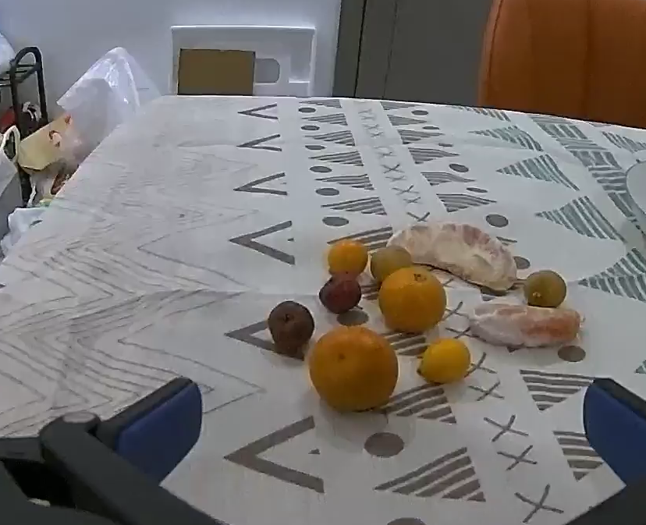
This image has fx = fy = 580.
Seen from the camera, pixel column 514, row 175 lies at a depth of 0.509 m.
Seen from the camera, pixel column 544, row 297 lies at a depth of 0.349 m.
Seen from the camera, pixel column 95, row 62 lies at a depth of 1.751 m.
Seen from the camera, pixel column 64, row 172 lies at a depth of 1.695 m.
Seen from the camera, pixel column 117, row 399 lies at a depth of 0.278 m.
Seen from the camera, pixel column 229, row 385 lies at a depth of 0.292 m.
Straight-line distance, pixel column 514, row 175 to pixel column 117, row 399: 0.393 m.
